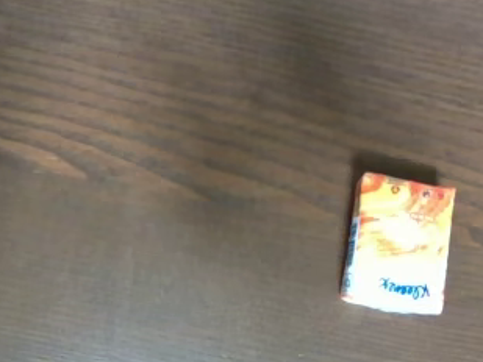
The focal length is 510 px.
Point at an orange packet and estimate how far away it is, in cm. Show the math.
Location: (404, 209)
Edges: (390, 311), (408, 181)
Apparent size = sqrt((408 - 390)^2 + (311 - 181)^2) = 131 px
True size ≈ 7.5 cm
Distance = focal length * true size / apparent size = 510 * 7.5 / 131 = 29.2 cm
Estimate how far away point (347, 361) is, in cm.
30.7
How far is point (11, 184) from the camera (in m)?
0.324
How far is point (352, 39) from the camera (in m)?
0.337
